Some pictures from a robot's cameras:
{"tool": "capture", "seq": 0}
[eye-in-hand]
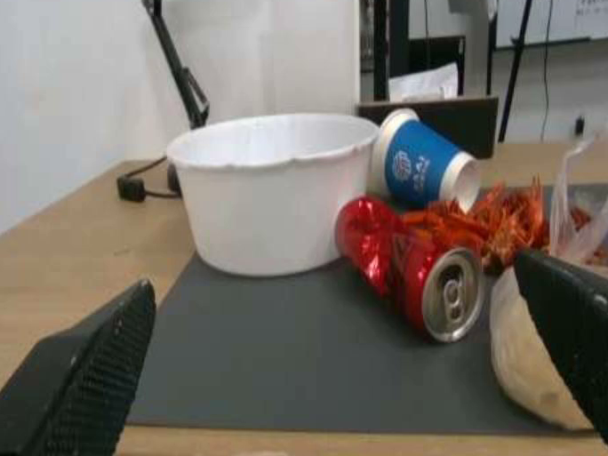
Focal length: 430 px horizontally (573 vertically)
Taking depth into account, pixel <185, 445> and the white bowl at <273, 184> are 183 mm apart.
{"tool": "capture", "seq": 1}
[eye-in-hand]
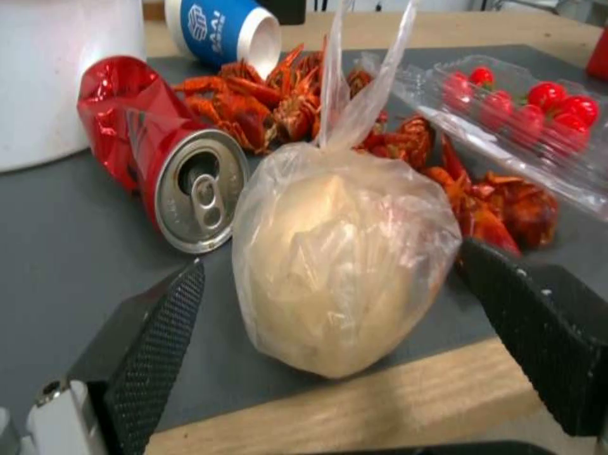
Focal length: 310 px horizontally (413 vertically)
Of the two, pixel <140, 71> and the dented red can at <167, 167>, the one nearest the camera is the dented red can at <167, 167>.
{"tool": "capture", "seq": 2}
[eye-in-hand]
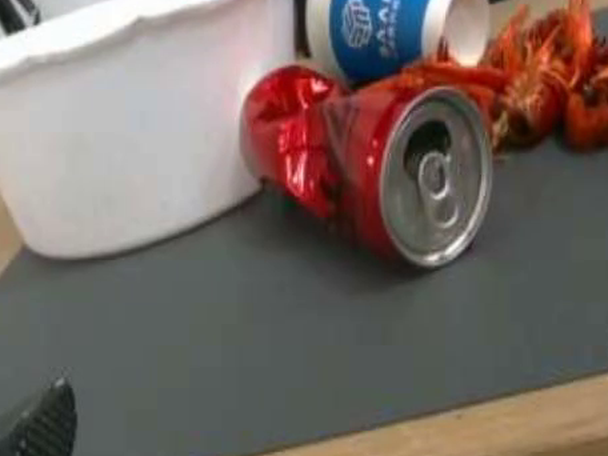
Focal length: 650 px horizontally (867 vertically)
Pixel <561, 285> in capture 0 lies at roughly 99 mm from the camera.
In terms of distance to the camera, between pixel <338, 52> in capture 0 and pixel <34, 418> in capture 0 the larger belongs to pixel <338, 52> in capture 0.
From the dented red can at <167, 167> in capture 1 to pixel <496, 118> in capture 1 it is 275 mm.
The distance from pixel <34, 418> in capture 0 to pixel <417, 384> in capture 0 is 244 mm.
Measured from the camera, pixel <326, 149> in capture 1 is 134 mm away.
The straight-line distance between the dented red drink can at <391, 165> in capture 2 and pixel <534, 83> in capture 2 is 136 mm.
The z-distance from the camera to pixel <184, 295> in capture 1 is 102 mm.
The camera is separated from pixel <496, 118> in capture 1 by 273 mm.
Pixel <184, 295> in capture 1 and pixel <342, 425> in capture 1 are 67 mm apart.
